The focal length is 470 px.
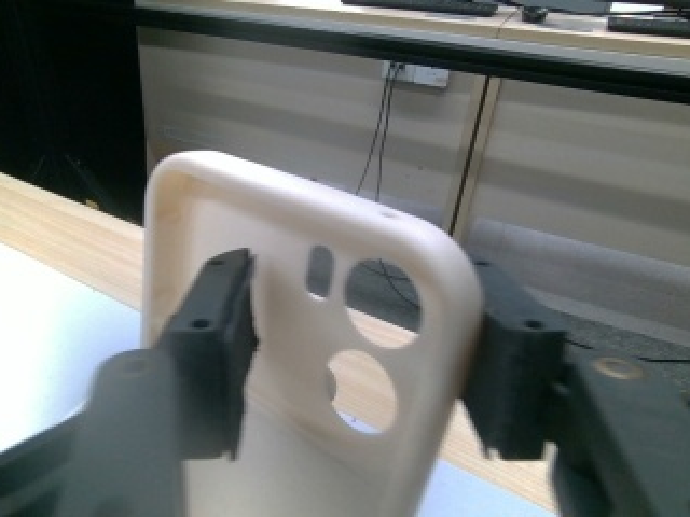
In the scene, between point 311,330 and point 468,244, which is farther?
point 468,244

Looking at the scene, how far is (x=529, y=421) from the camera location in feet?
0.25

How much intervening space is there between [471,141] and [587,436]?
127.3cm

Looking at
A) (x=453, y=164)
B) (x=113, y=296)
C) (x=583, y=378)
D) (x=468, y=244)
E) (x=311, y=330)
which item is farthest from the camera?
(x=468, y=244)

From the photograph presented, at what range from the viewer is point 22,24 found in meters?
1.17

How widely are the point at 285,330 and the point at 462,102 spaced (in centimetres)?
123.7

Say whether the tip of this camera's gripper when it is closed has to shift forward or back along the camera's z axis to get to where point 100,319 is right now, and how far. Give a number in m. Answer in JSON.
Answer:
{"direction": "forward", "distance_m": 0.175}

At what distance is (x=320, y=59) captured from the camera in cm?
130.0

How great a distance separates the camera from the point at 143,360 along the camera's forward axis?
6.7cm

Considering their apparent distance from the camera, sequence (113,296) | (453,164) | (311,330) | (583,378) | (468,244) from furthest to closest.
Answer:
(468,244)
(453,164)
(113,296)
(311,330)
(583,378)

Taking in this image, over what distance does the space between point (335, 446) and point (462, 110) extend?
4.091ft

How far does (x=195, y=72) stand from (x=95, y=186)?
48.9cm

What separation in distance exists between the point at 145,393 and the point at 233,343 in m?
0.02

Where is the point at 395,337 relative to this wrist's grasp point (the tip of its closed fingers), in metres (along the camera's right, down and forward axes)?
(0.035, 0.047, 0.207)

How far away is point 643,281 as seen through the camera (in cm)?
133.6

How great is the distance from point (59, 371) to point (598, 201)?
49.87 inches

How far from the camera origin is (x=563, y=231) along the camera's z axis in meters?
1.29

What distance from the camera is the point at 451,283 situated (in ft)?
0.23

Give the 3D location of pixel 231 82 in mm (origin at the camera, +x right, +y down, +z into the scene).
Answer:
(-359, -555, 1450)

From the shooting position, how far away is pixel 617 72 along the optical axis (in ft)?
2.47

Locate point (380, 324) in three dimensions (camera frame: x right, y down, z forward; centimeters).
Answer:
(2.4, 4.6, 33.4)

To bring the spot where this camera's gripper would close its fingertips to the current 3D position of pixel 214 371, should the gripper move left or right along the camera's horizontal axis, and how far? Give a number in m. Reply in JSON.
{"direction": "left", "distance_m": 0.019}

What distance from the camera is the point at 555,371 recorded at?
73mm

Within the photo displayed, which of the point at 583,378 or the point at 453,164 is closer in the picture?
the point at 583,378

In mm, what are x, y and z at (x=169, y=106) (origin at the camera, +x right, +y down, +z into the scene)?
(-617, -534, 1591)

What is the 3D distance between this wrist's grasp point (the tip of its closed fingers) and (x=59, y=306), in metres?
0.26

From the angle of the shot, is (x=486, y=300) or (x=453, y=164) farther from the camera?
(x=453, y=164)
